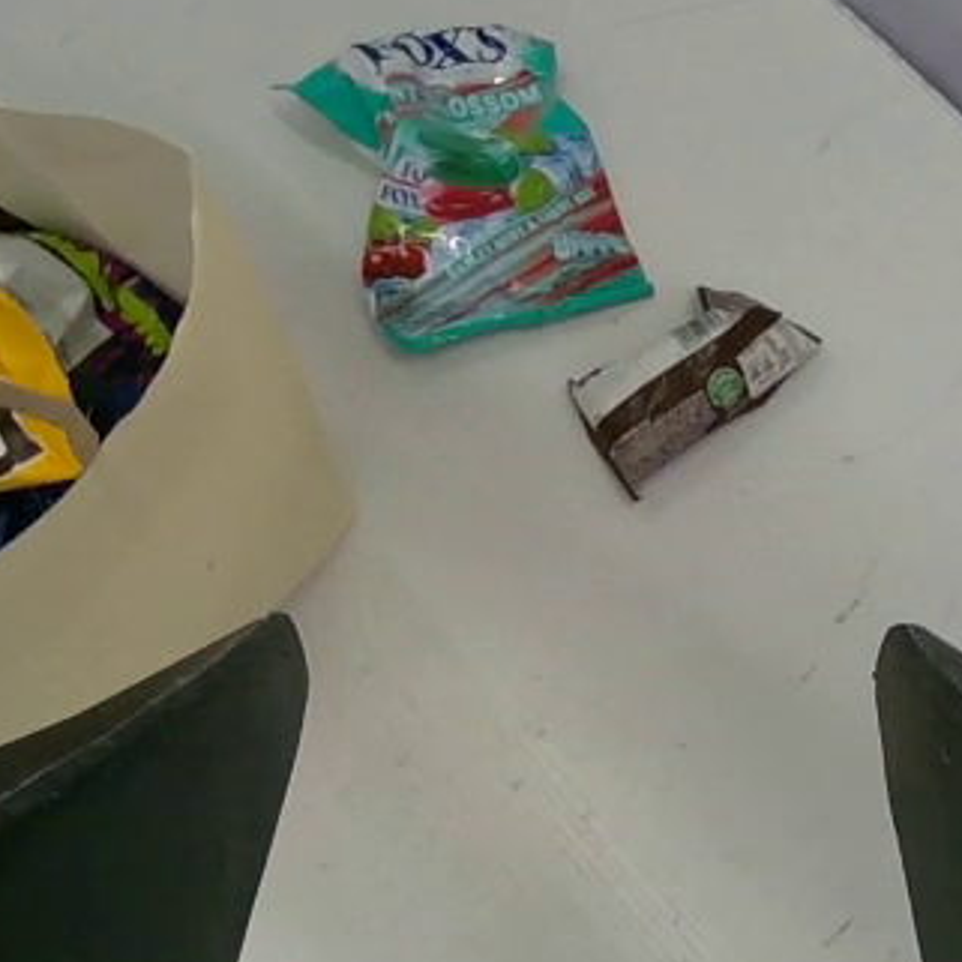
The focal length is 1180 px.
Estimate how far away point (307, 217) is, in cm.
53.8
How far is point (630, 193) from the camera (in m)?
0.56
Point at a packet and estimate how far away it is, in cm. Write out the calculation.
Position in the image: (495, 232)
Edge pixels: (415, 33), (522, 326)
Size in pixels = √((522 − 415)² + (326 − 33)²) = 312 px
Physical size ≈ 14.5 cm
Depth = focal length × physical size ÷ size in pixels = 1180 × 14.5 ÷ 312 = 54.8 cm
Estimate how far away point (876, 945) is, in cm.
46.9
